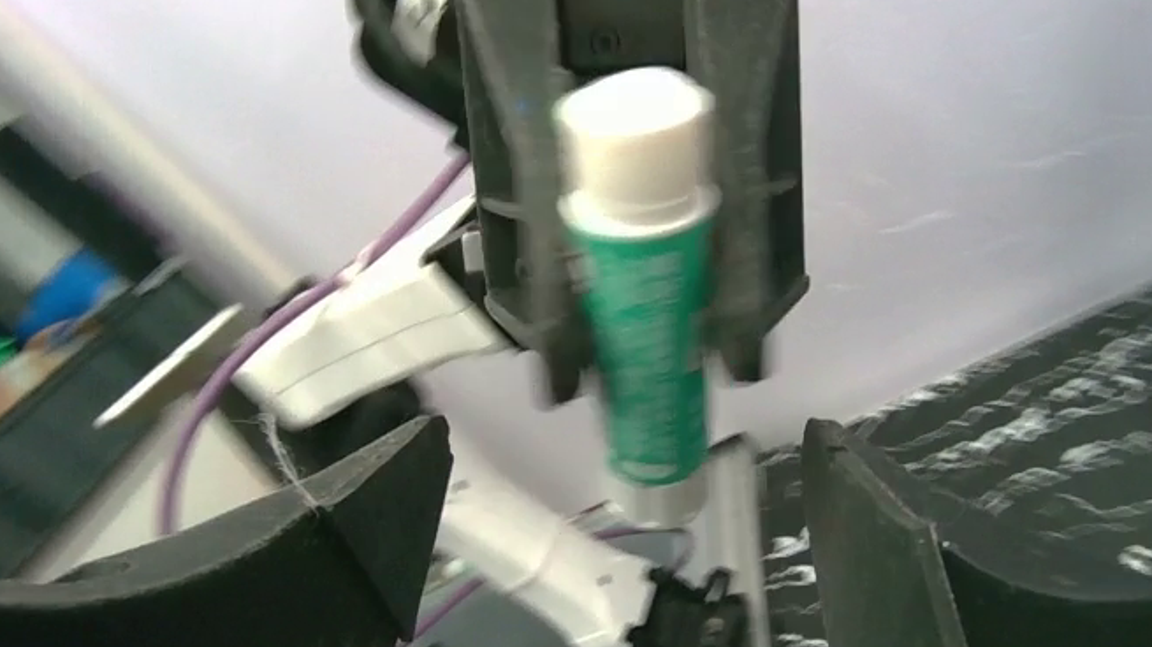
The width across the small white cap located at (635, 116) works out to 2.0 centimetres.
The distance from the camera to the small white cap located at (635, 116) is 9.8 centimetres.
